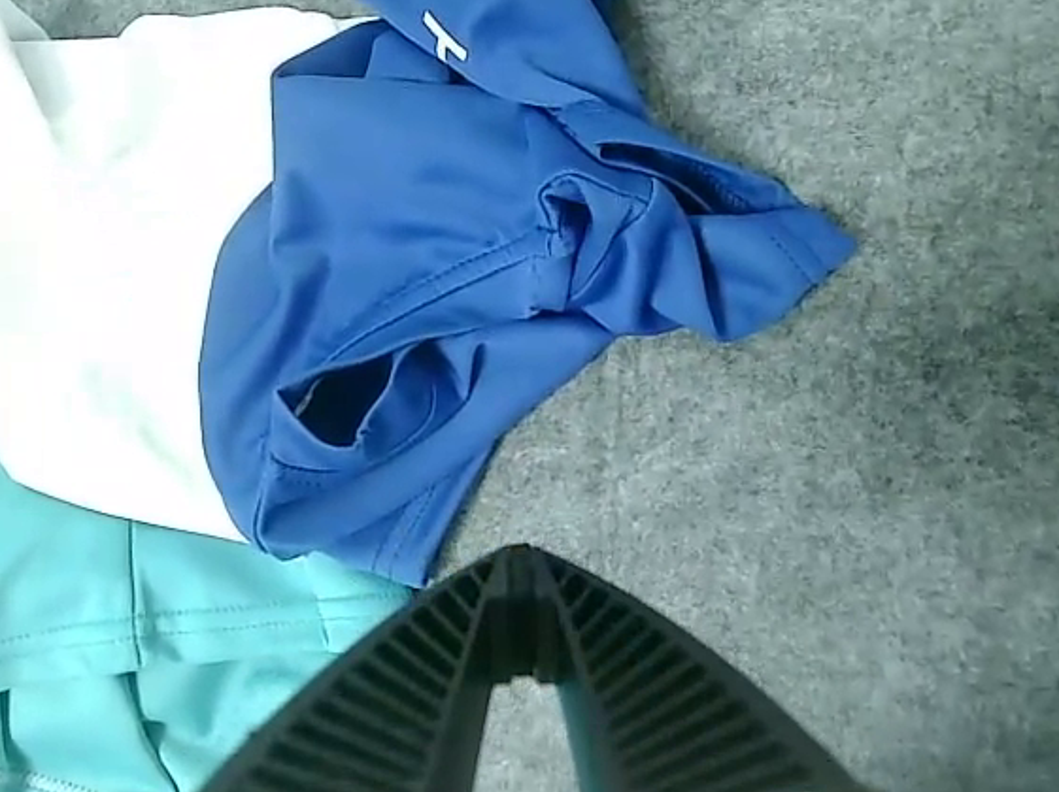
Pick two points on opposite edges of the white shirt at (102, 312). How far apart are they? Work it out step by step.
Physical size ≈ 18.2 cm
Edges: (62, 498), (166, 17)
Apparent size = √((166 − 62)² + (498 − 17)²) = 492 px
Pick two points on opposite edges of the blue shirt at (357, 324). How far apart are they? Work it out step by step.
Physical size ≈ 17.1 cm
Edges: (206, 449), (638, 93)
Apparent size = √((638 − 206)² + (449 − 93)²) = 560 px
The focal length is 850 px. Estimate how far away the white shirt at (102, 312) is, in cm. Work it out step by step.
Depth = focal length × physical size ÷ apparent size = 850 × 18.2 ÷ 492 = 31.4 cm
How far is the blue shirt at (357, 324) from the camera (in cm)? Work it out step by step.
Depth = focal length × physical size ÷ apparent size = 850 × 17.1 ÷ 560 = 26.0 cm
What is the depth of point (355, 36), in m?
0.274
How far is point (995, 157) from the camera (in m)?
0.253
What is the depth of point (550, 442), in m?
0.279
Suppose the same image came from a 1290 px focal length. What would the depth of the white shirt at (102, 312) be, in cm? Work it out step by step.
Depth = focal length × physical size ÷ apparent size = 1290 × 18.2 ÷ 492 = 47.7 cm
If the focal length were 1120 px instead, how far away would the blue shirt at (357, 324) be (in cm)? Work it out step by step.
Depth = focal length × physical size ÷ apparent size = 1120 × 17.1 ÷ 560 = 34.2 cm
